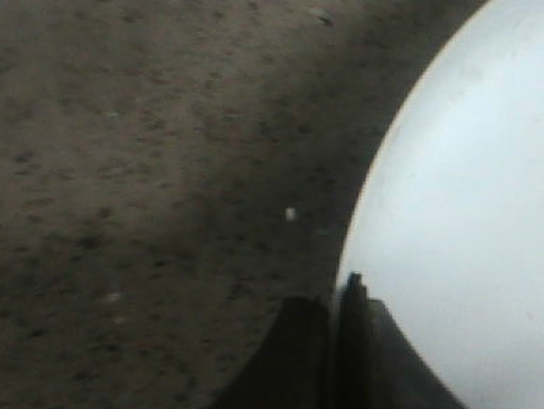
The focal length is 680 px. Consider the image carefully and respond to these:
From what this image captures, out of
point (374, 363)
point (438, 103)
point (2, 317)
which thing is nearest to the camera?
point (374, 363)

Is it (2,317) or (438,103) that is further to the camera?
(2,317)

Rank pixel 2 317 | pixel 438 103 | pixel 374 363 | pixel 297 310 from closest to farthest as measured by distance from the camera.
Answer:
pixel 374 363
pixel 297 310
pixel 438 103
pixel 2 317

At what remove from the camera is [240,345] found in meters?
0.185

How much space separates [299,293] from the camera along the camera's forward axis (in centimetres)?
19.1

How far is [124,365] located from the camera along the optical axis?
0.580ft

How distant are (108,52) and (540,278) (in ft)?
0.417

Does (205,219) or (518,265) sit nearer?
(518,265)

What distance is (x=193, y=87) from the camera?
19.2cm

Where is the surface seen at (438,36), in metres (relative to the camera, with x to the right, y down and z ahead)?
(0.053, -0.053, 0.214)

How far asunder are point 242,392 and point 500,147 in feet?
0.328

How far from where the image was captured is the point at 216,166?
0.624 feet

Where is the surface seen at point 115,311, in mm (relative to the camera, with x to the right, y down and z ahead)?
(-39, 27, 178)

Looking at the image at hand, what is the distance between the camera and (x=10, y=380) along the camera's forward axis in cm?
17.0

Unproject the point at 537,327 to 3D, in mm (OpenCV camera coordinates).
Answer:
(67, 31, 168)

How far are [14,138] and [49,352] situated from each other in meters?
0.053

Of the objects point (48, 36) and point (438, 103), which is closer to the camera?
point (438, 103)

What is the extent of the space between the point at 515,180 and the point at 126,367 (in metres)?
0.107

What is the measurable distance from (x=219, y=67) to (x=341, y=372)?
10.8 centimetres

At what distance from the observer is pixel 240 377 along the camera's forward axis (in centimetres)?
9.4

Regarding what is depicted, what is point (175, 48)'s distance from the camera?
0.630ft

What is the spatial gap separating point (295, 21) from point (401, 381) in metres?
0.137

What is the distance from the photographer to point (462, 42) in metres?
0.148
